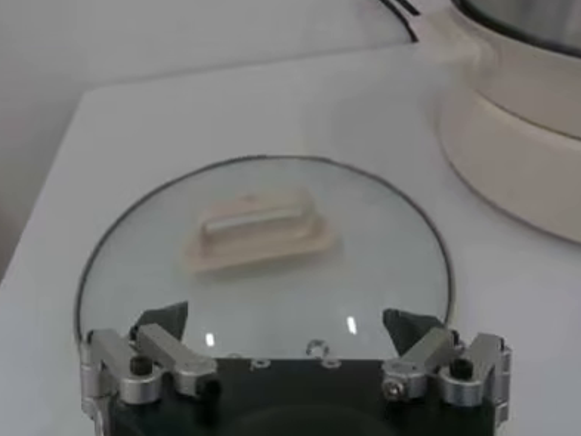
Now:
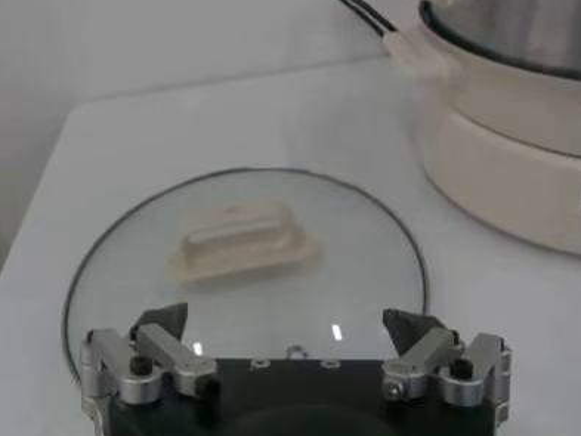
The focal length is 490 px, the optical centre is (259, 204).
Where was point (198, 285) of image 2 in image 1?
[214, 276]
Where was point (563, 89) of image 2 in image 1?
out of view
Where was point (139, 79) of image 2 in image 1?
[153, 64]
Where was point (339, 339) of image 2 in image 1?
[354, 332]
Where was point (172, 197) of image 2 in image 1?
[186, 185]
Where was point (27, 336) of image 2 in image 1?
[38, 324]
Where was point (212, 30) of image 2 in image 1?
[228, 14]
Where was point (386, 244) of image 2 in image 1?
[408, 236]
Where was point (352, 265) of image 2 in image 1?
[373, 257]
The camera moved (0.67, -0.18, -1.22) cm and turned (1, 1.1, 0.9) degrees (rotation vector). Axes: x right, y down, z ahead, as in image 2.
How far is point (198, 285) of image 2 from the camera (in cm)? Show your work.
Same point in image 1: (214, 276)
Lens distortion: small
Without the rotation = (214, 276) rotated by (-1, -1.1, -0.9) degrees = (206, 286)
Parallax in x = 206 - 198 = 8 px, too small to triangulate
Depth by eye ≈ 37.3 cm
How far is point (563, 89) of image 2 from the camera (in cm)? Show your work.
Same point in image 1: out of view, so can't triangulate
Depth by eye ≈ 29.5 cm
